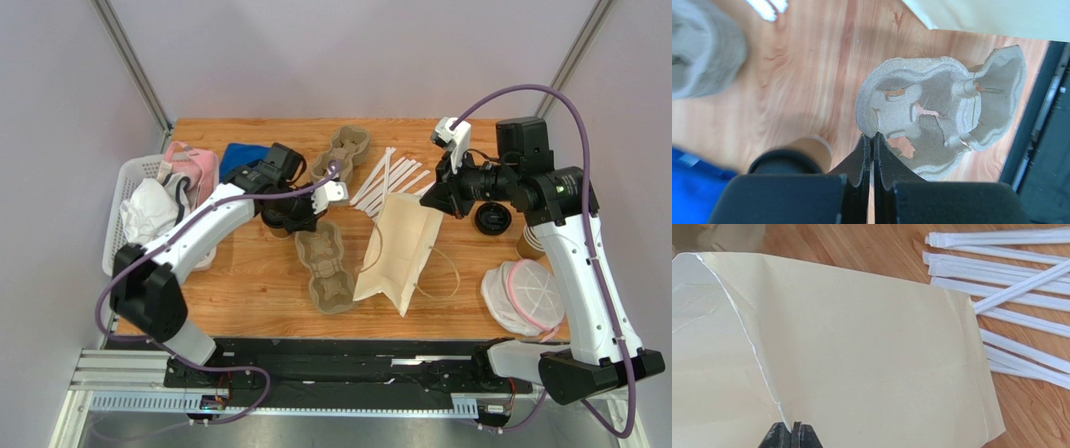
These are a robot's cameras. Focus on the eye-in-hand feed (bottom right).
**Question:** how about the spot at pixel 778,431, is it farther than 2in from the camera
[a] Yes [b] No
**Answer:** a

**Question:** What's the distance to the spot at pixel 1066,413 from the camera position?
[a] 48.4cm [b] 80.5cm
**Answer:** a

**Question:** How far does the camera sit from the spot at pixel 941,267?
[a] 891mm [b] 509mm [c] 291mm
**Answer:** b

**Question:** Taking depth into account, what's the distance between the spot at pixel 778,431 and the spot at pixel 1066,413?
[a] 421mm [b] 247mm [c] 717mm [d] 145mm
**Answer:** a

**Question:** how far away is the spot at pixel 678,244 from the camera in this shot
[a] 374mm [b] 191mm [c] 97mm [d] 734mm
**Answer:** a

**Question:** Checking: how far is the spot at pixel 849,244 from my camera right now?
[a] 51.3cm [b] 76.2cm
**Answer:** a

